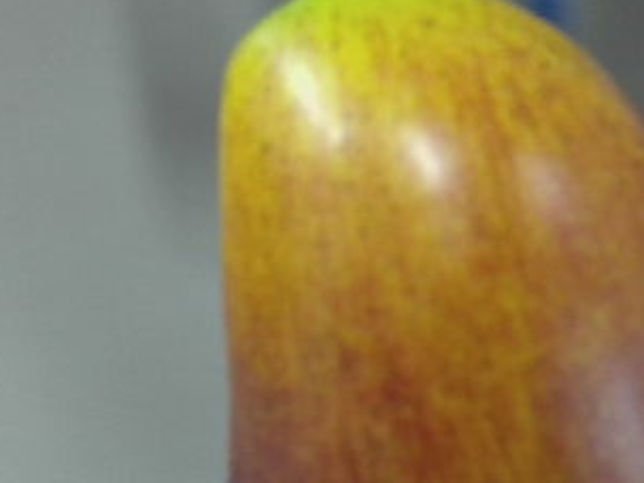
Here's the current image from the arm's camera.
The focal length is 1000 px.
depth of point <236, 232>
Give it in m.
The depth is 0.125 meters.
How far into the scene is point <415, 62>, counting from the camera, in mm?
Close to 117 millimeters.
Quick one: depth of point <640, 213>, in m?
0.117 meters.
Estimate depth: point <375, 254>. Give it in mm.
Estimated at 112 millimeters.
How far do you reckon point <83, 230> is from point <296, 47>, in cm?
Roughly 15.2 centimeters.
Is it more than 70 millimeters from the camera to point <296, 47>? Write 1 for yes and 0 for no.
1
